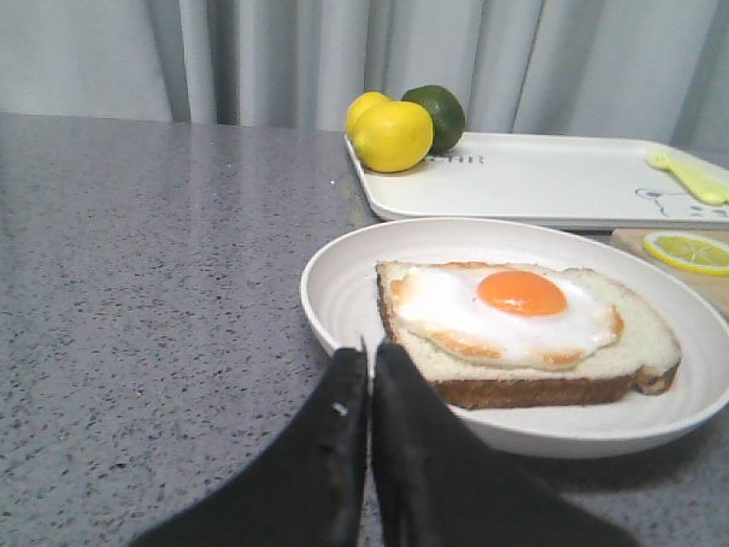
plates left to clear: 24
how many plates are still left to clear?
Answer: 24 plates
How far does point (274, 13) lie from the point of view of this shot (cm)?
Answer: About 65.8 centimetres
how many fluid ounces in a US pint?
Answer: 16 fluid ounces
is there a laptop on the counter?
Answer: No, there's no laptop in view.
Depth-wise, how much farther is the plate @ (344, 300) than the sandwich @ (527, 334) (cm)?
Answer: About 4.9 centimetres
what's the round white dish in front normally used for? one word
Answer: Serving
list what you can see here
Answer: A fried egg on bread on a white plate, a white tray, yellow and dark green fruit, a lemon slice on a wooden board, a yellow-handled utensil and dark gripper tips on a speckled counter.
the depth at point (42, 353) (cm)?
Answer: About 26.2 centimetres
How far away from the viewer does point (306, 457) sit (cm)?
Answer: About 7.8 centimetres
